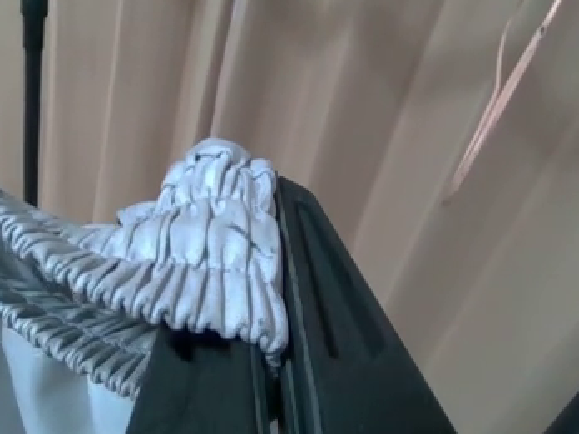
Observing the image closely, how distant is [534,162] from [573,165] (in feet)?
0.13

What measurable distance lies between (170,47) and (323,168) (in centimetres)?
29.7

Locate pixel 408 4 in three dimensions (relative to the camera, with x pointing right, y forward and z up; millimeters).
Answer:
(138, 657, 251)

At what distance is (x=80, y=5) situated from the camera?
84.1cm

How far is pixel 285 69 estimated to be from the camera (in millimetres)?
758

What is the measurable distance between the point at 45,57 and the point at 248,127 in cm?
39.6

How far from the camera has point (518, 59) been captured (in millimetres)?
642

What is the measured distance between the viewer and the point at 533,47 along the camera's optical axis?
2.090 feet

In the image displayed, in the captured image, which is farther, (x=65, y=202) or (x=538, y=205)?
(x=65, y=202)

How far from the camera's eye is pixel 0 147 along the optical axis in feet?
3.58

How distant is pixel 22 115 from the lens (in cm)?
100.7

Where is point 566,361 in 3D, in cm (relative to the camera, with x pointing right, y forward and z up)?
(37.7, 79.3, -19.9)

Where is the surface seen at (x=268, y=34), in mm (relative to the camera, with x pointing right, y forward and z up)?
(-29, 739, 250)

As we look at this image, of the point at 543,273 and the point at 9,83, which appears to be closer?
the point at 543,273

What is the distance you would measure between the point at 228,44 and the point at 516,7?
36.7cm

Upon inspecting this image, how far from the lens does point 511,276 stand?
770 millimetres

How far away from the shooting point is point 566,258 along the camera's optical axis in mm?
730

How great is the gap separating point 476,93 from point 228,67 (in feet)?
1.11

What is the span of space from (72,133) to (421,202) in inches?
25.29

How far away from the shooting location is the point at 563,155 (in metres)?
0.67

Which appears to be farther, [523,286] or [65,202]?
[65,202]
